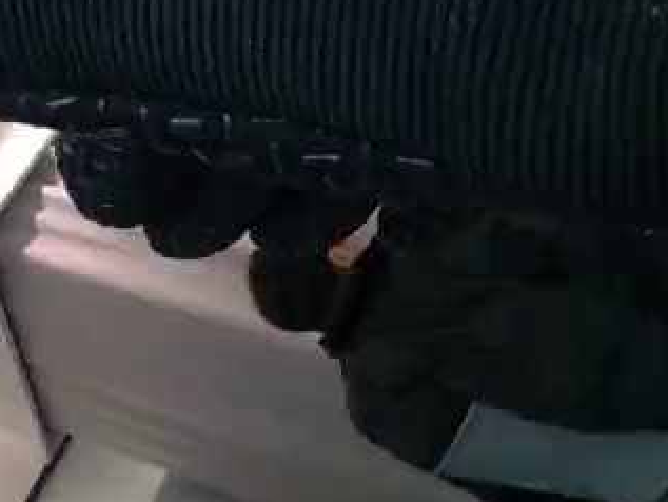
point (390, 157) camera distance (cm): 7
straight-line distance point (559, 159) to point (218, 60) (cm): 3
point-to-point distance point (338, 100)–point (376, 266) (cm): 100
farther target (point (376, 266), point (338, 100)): point (376, 266)
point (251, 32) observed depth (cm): 7
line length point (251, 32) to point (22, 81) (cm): 2
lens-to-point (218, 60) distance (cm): 7
